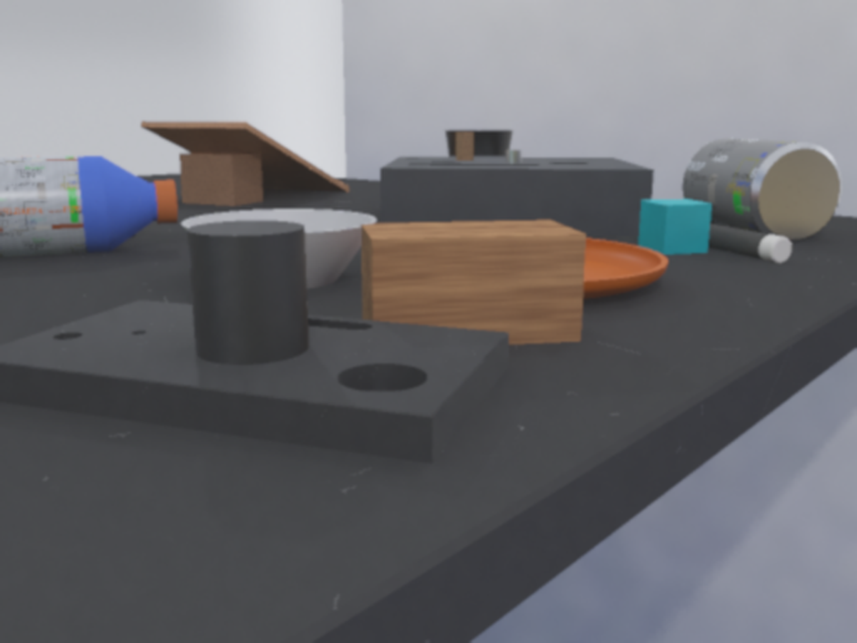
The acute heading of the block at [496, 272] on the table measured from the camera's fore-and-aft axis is 80 degrees.
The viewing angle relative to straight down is 76 degrees.
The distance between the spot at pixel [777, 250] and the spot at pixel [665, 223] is 0.07 m.
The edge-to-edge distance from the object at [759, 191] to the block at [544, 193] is 0.04 m.
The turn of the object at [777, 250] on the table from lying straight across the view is 70 degrees.
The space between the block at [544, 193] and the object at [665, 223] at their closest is 0.05 m.
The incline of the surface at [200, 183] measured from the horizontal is 90 degrees.
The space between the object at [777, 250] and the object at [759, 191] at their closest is 0.03 m.
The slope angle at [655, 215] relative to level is 90 degrees.
